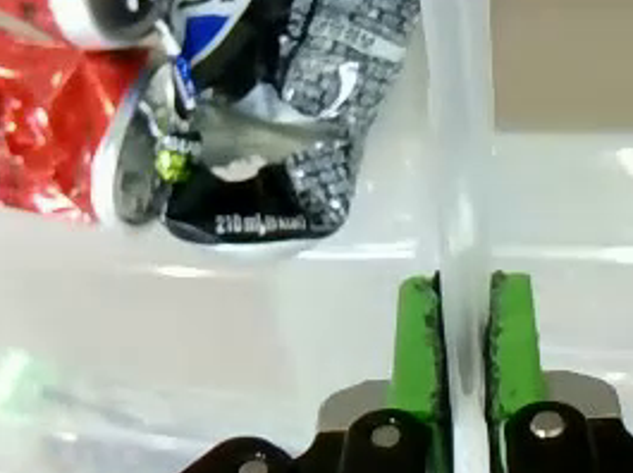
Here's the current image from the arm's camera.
The spot at pixel column 557, row 223 appears at a camera distance of 382 millimeters.
From the lens, the spot at pixel column 617, row 168 is about 365 millimeters away.
The spot at pixel column 624, row 75 appears at a camera distance of 337 millimeters.
The camera is separated from the spot at pixel column 564, row 149 by 368 millimeters.
Seen from the camera, the spot at pixel column 624, row 273 lies at a depth of 403 millimeters.
The real-world distance between the spot at pixel column 564, row 149 and the spot at pixel column 624, row 75 is approximately 45 millimeters.
